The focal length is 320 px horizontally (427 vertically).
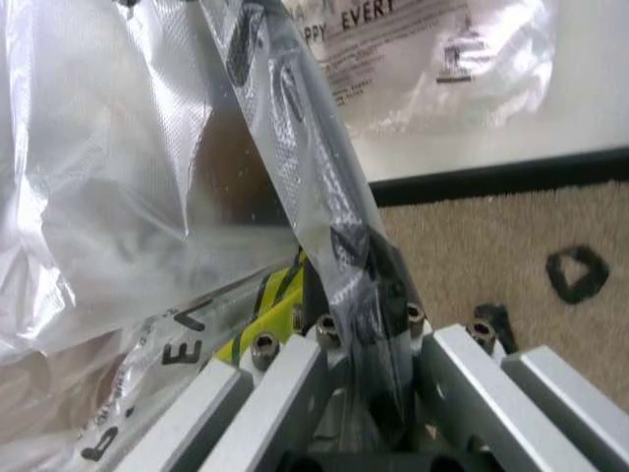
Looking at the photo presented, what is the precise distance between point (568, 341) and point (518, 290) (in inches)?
2.85

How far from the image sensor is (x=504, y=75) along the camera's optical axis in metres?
0.301

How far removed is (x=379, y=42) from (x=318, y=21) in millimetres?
72

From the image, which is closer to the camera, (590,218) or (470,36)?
(470,36)

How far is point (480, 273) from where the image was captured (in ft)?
1.584

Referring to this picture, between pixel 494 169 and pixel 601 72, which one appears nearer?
pixel 601 72

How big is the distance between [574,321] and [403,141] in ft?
0.947

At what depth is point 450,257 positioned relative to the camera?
20.25 inches

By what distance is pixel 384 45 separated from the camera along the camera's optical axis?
351 millimetres

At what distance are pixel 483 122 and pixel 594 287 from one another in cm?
24.6

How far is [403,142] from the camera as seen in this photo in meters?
0.502

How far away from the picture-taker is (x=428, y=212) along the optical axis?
1.854ft

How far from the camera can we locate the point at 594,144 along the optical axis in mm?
423

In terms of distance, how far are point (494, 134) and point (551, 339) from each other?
0.219m

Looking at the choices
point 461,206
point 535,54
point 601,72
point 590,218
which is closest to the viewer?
point 535,54

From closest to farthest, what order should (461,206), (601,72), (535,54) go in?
(535,54)
(601,72)
(461,206)

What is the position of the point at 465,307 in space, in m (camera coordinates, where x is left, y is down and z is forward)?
(-0.227, 0.077, 0.472)

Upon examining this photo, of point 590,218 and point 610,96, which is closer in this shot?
point 610,96

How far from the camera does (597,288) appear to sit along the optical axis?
0.408 m

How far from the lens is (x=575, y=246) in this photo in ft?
1.440

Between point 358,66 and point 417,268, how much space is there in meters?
0.273

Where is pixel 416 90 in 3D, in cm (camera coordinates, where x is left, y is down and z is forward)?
(-11.9, -12.6, 36.4)

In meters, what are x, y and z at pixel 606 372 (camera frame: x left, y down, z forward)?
(-0.345, 0.118, 0.371)
